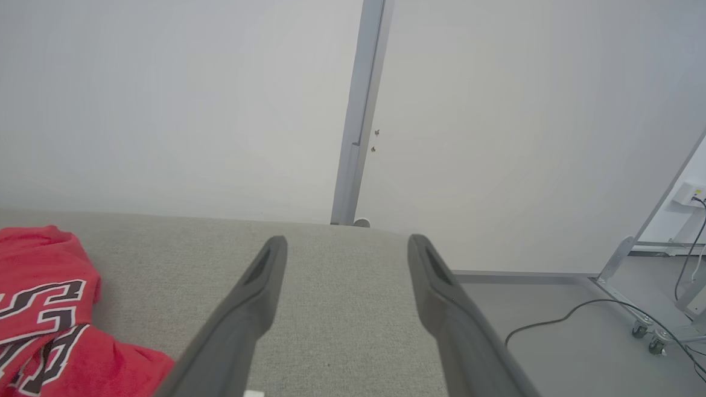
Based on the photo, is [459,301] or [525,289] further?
[525,289]

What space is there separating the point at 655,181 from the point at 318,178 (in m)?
1.104

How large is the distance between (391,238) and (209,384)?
0.460 meters

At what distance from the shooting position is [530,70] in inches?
27.22

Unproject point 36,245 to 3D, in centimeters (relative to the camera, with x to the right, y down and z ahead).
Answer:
(-27.8, 4.2, 24.0)

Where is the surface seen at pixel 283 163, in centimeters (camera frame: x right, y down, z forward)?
(-14.2, -7.2, 60.3)

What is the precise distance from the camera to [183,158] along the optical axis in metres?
0.551

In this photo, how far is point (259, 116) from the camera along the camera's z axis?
1.800ft

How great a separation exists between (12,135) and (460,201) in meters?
0.969

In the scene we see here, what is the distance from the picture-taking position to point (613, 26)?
0.681 meters

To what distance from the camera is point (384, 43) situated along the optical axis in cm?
58.8

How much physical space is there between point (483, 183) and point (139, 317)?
2.611 ft

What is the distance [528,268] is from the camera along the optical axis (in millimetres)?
1037

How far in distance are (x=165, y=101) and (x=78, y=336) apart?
1.401ft

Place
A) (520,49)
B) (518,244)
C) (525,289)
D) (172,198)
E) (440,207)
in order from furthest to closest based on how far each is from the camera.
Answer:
(525,289) → (518,244) → (440,207) → (520,49) → (172,198)

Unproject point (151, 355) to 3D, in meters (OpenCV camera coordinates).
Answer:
(-0.150, 0.118, 0.214)

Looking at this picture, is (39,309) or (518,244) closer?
(39,309)

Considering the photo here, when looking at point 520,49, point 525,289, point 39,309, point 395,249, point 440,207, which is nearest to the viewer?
point 39,309

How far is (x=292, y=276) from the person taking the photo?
1.177 ft

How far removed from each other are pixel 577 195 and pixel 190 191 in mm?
1062

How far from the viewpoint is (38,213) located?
0.377 m

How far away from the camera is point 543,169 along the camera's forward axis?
2.758 feet

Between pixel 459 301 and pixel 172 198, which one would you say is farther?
pixel 172 198
